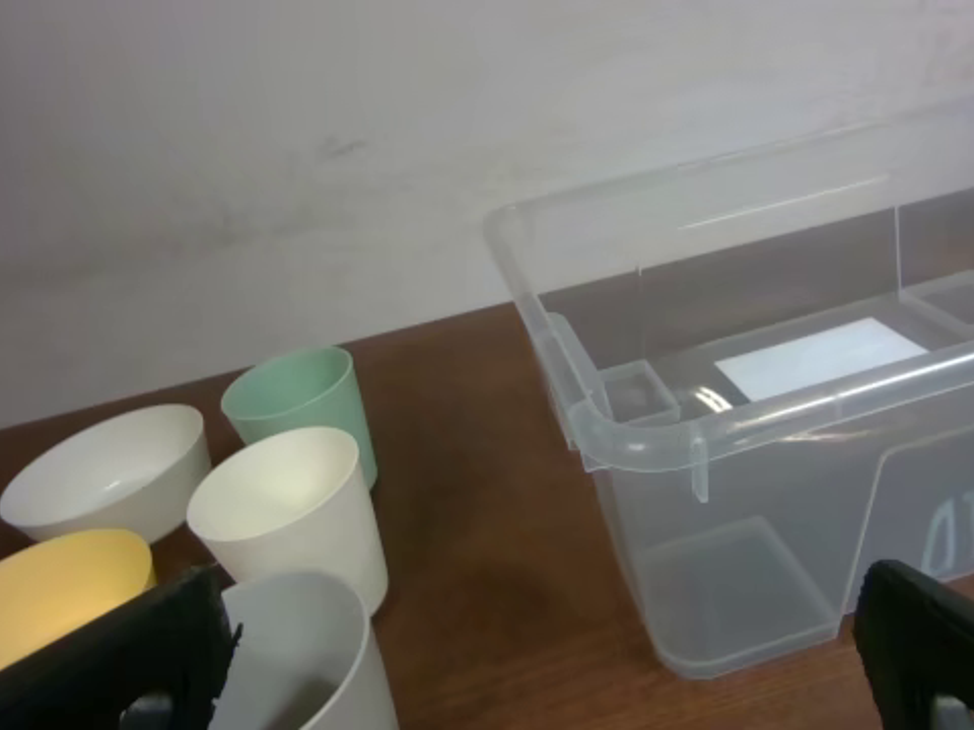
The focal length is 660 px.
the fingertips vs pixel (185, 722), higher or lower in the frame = Higher
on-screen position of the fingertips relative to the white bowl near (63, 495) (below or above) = Below
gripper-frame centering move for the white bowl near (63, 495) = 31.1 cm to the left, 18.5 cm down
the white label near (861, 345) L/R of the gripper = Right
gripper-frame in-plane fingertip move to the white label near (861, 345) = 21.1 cm to the right, 11.2 cm down
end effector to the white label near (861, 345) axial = 33.8 cm
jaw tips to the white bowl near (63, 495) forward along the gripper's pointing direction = 26.6 cm
